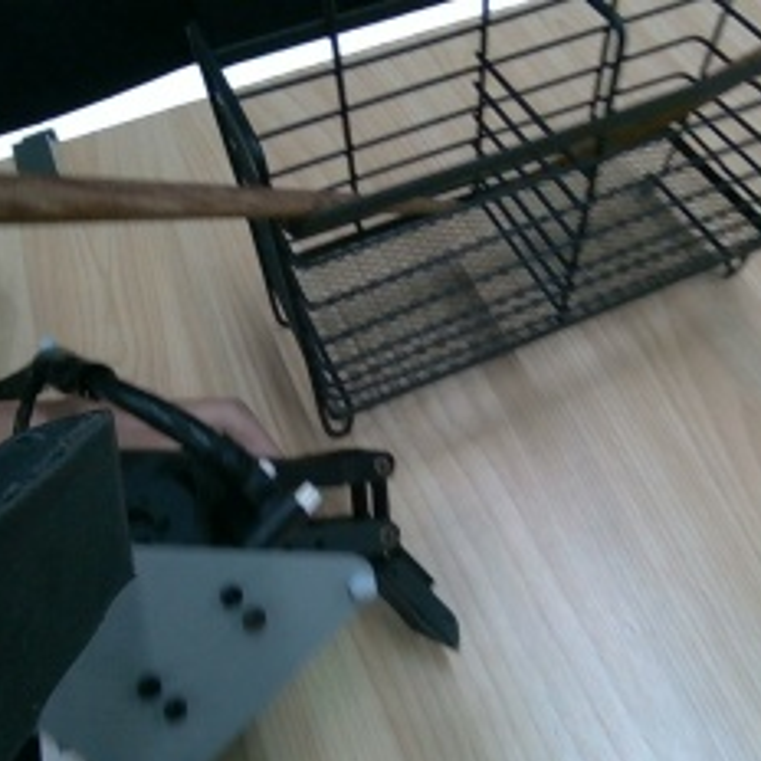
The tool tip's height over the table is 6 inches.
